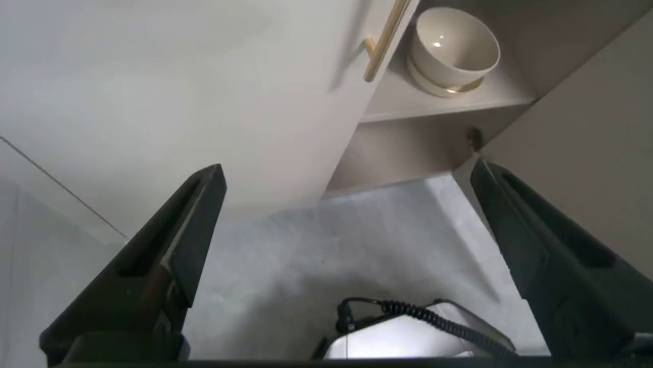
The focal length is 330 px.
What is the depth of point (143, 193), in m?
0.495
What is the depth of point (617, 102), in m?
0.505
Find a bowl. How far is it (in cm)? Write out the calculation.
Pixel: (455, 45)
Opposite edges: (412, 38), (498, 61)
Size in the image = sqrt((498 - 412)^2 + (61 - 38)^2) = 89 px
Physical size: about 15.1 cm
Depth = focal length * physical size / size in the image = 330 * 15.1 / 89 = 56.0 cm
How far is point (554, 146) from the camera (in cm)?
61.0
